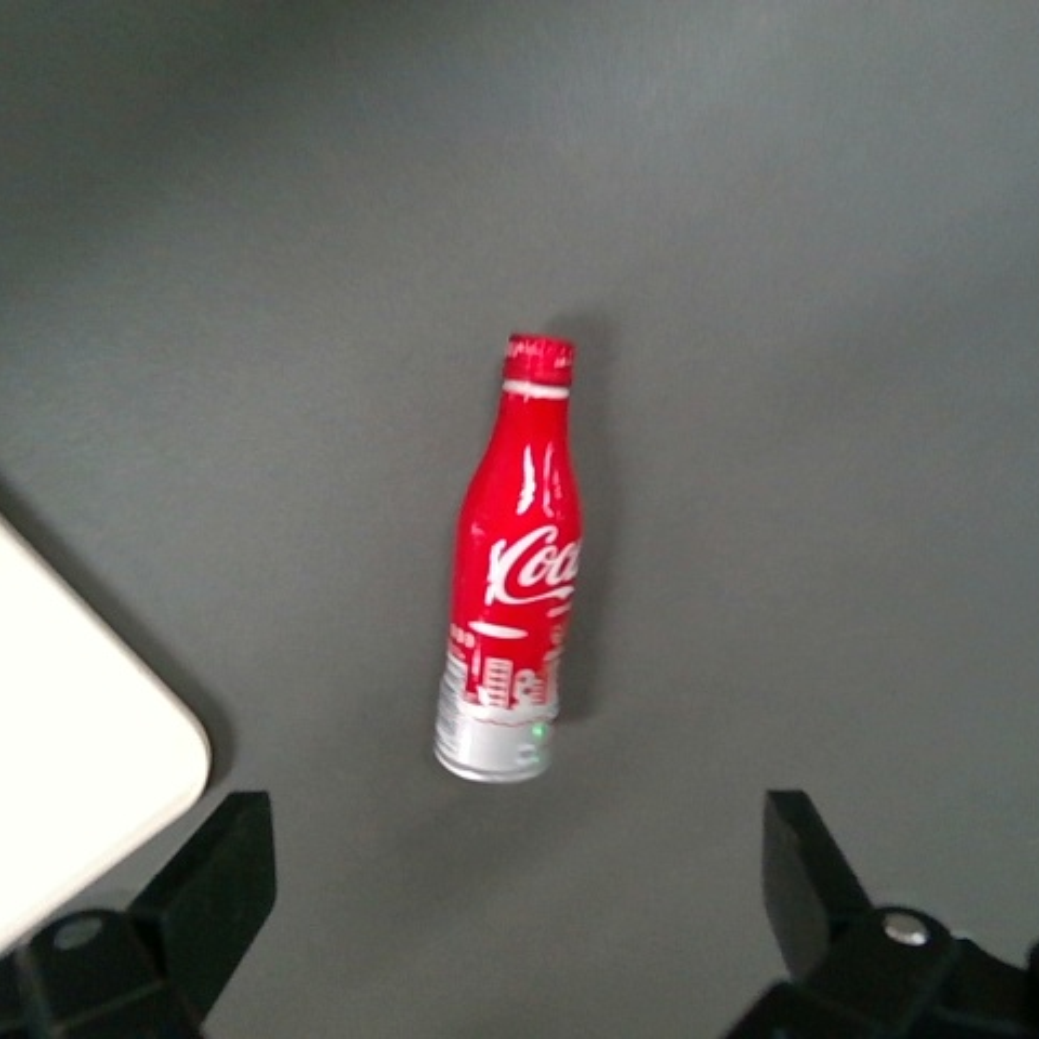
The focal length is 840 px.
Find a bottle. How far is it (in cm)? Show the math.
Pixel: (520, 514)
Endpoints: (488, 780), (543, 337)
Size in the image = sqrt((543 - 488)**2 + (780 - 337)**2) = 446 px
True size ~ 18.9 cm
Depth = focal length * true size / size in the image = 840 * 18.9 / 446 = 35.6 cm
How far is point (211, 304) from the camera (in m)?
0.365
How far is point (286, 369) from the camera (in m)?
0.374
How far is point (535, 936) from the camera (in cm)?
44.0
